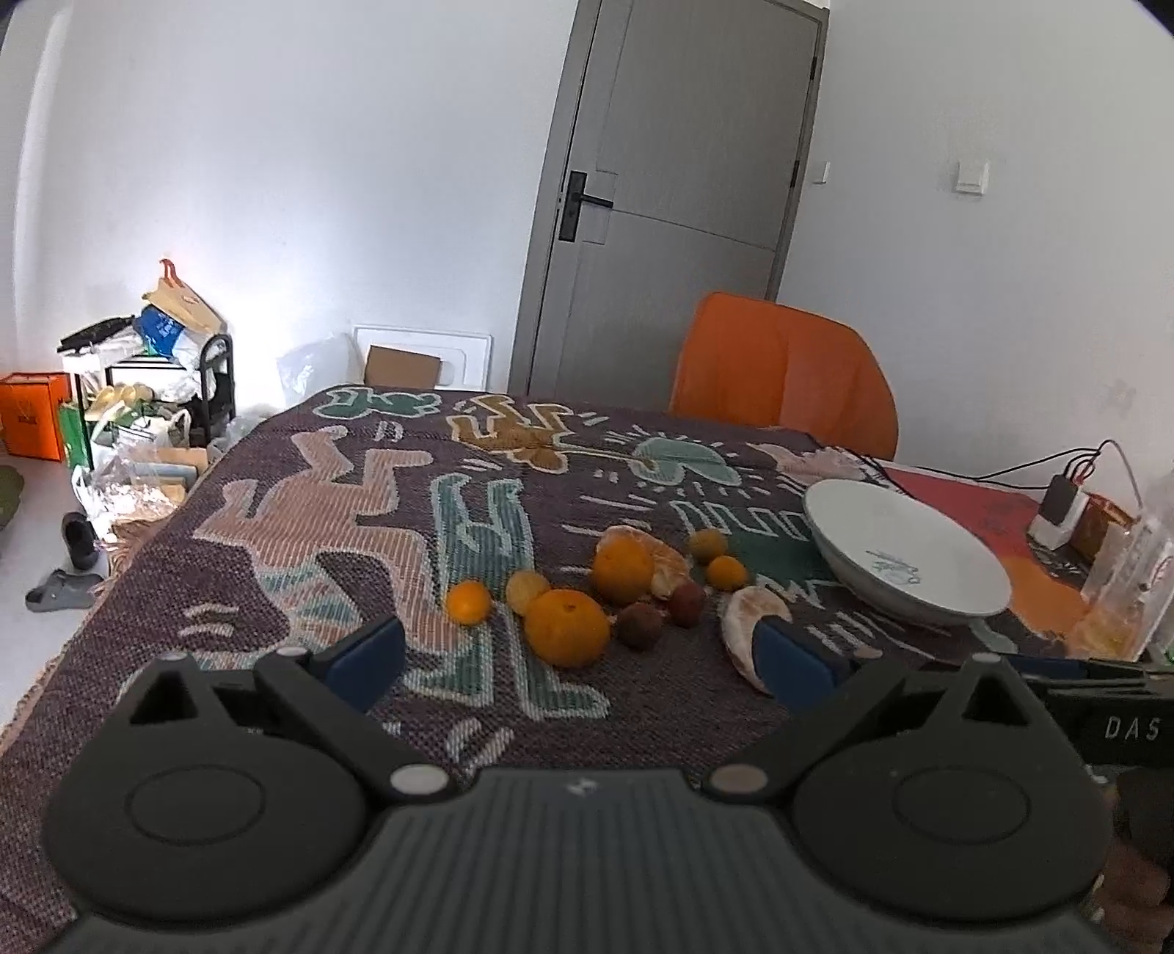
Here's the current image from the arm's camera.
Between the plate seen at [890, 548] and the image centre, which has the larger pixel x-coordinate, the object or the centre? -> the object
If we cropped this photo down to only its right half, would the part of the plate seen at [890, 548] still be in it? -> yes
